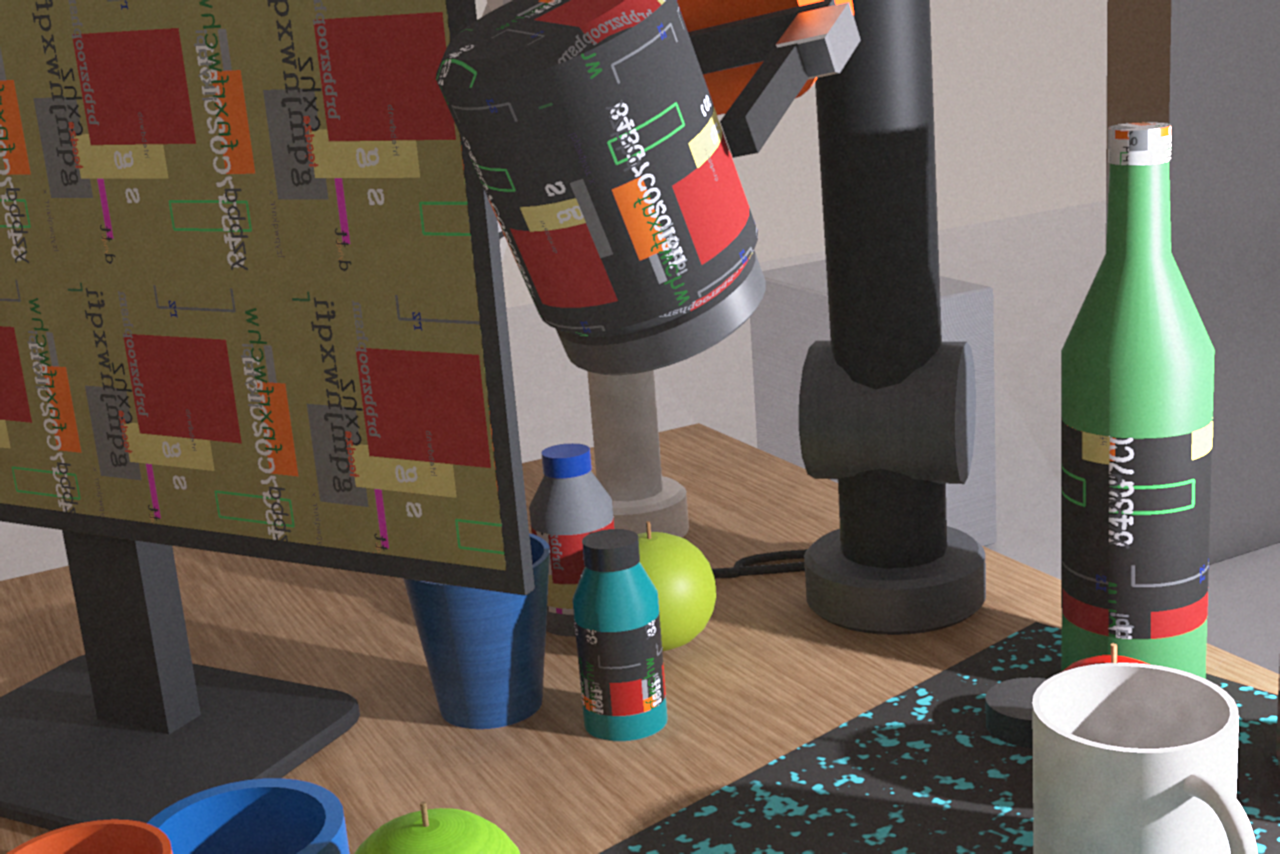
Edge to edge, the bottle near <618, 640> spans 1.8 inches.
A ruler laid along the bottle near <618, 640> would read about 4.5 inches.
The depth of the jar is 19.1 inches.
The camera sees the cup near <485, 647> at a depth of 34.3 inches.
